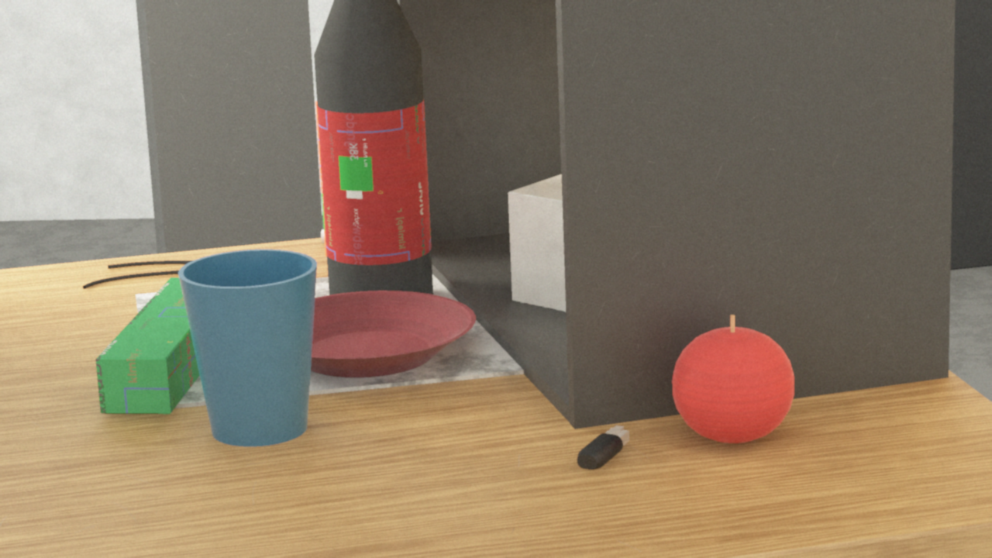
### What's the camera's distance to the spot at pixel (308,434) (m)?
1.42

### Please tell me the depth of the plate @ (383,332) as seen from the camera. (in m)
1.59

### What's the range from the camera to the box @ (149,358) (m)?
1.45

